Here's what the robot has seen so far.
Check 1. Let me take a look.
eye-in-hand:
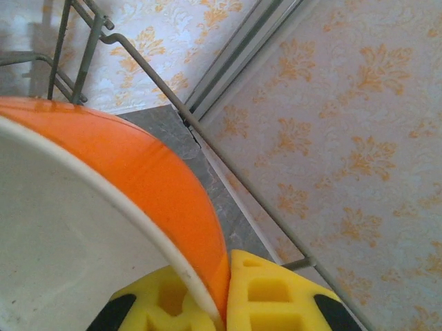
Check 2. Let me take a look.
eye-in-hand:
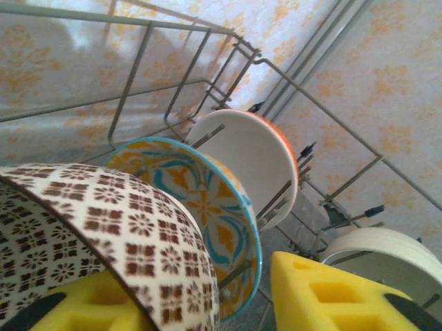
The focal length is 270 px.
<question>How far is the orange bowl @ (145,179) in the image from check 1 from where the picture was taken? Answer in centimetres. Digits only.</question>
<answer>6.2</answer>
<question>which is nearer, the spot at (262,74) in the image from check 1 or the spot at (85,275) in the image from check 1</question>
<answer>spot at (85,275) in the image from check 1</answer>
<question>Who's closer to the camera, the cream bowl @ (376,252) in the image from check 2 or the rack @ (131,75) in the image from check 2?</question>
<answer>cream bowl</answer>
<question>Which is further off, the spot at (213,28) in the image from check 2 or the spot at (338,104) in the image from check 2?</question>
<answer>spot at (338,104) in the image from check 2</answer>
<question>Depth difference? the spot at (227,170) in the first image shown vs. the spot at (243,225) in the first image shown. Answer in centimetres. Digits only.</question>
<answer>8.6</answer>
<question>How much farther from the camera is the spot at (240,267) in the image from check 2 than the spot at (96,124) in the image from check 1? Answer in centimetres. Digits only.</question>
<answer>8.0</answer>
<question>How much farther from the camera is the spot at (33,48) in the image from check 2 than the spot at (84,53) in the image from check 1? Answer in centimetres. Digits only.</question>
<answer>3.1</answer>
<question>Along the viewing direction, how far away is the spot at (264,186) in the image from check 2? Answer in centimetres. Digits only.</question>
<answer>22.0</answer>
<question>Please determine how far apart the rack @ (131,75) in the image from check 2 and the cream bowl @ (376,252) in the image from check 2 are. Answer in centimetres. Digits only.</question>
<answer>28.3</answer>
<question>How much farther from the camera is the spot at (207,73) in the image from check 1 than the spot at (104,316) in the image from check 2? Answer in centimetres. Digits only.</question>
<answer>31.1</answer>
